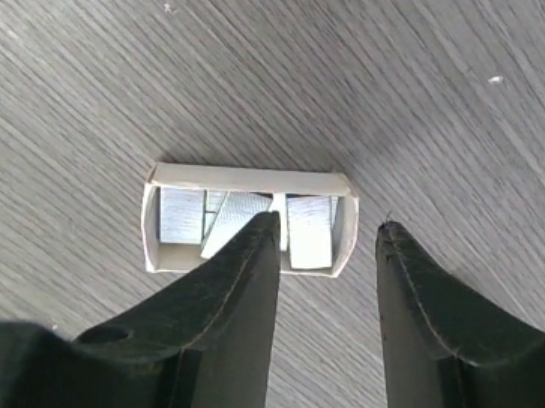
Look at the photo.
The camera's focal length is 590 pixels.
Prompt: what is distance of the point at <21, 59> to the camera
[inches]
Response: The depth is 6.0 in.

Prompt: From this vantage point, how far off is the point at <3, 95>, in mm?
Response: The point at <3, 95> sits about 157 mm away.

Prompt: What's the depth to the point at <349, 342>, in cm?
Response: 21.2 cm from the camera.

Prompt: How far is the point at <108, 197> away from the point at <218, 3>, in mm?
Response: Close to 65 mm.

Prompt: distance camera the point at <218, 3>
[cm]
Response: The camera is 14.6 cm from the point at <218, 3>.

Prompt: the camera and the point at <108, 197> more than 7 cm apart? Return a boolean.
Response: true

